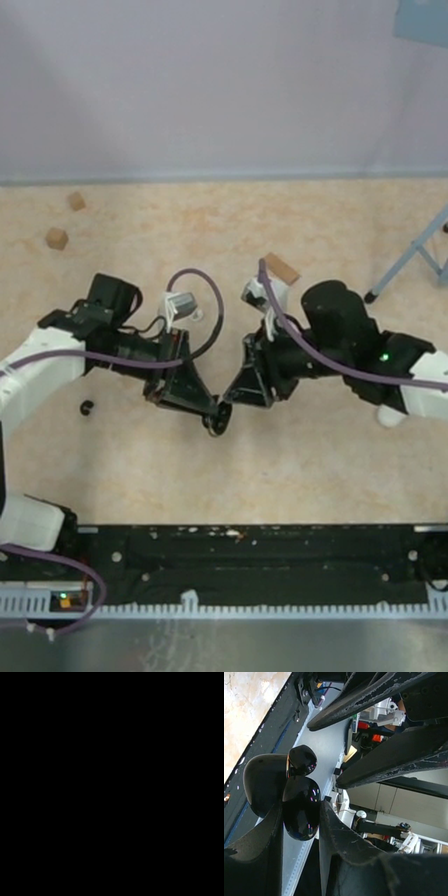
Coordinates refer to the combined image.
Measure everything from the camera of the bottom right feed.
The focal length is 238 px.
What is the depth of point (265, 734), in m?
0.38
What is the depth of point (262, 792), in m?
0.14
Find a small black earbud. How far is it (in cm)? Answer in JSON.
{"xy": [302, 759], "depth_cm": 13.5}
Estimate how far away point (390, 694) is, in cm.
11.4
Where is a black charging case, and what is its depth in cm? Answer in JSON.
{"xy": [300, 811], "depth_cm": 12.8}
